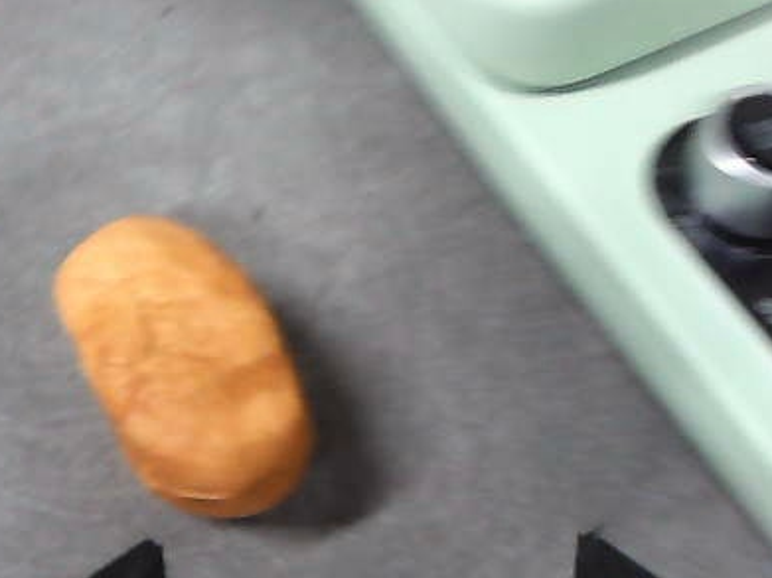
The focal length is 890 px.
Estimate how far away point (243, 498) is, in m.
0.22
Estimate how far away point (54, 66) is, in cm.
34.1
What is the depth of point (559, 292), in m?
0.28
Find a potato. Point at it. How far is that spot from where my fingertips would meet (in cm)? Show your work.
Where the fingertips would meet: at (374, 567), depth ≈ 12.3 cm
Potato: at (186, 365), depth ≈ 22.3 cm
Ahead = object depth − fingertip depth = 22.3 − 12.3 = 10.0 cm
Right of the fingertips ≈ -4.6 cm
Down from the fingertips ≈ -2.7 cm
Distance = √(ahead² + right² + down²) = √(10.0² + (-4.6)² + (-2.7)²) = 11.3 cm
